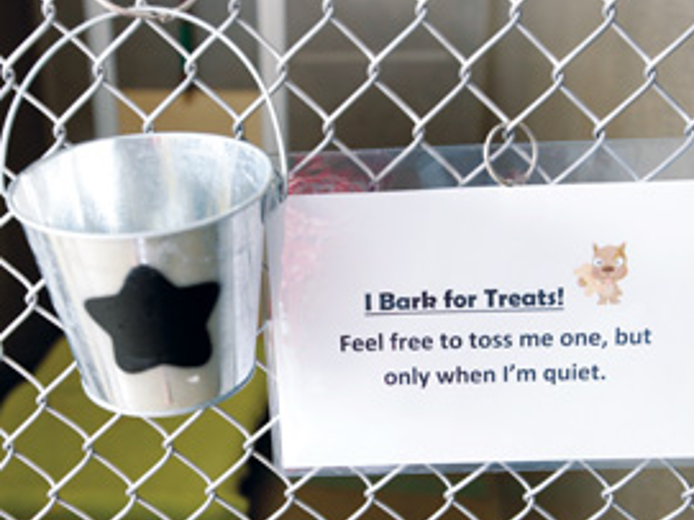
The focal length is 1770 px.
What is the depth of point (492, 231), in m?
0.909
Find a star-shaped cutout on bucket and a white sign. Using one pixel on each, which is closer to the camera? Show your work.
Star-shaped cutout on bucket: pixel (157, 321), depth ≈ 80.6 cm
White sign: pixel (503, 324), depth ≈ 92.8 cm
Comparison: 80.6 < 92.8
Closer: star-shaped cutout on bucket
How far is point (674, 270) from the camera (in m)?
0.925
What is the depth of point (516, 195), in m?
0.902
